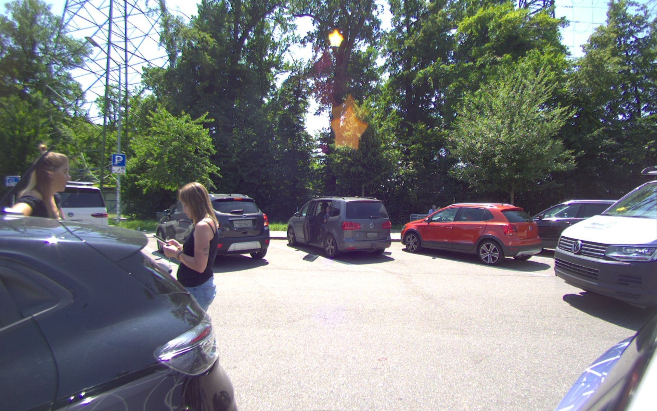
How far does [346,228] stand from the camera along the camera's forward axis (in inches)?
343

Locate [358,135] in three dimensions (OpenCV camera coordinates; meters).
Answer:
(1.77, -3.29, 17.47)

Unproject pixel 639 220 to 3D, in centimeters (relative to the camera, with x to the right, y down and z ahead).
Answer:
(420, 24, 452)

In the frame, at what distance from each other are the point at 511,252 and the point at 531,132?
40.0 ft

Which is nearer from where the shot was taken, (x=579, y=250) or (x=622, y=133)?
(x=579, y=250)

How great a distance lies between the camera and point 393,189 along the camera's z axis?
83.5 feet

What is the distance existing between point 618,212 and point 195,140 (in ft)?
63.2

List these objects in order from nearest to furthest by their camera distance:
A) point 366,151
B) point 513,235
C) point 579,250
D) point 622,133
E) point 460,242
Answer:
point 579,250, point 513,235, point 460,242, point 366,151, point 622,133

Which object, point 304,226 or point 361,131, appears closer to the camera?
point 304,226

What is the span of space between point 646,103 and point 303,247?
28.0 m

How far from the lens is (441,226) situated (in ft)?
31.1

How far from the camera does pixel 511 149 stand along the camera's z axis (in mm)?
16263

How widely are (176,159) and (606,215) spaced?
18478mm

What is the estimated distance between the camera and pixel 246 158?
26707 millimetres

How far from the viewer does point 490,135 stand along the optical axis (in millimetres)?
16919

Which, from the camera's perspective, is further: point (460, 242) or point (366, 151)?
point (366, 151)

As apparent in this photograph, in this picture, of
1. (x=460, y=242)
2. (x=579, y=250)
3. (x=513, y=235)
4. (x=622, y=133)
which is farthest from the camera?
(x=622, y=133)

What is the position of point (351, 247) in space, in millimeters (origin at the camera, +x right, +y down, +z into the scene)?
(712, 1127, 8718)

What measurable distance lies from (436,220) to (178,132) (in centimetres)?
1419

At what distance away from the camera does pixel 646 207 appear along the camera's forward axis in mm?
4883

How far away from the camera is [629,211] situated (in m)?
5.05

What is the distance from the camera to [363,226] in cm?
883

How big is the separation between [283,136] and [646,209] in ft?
77.3
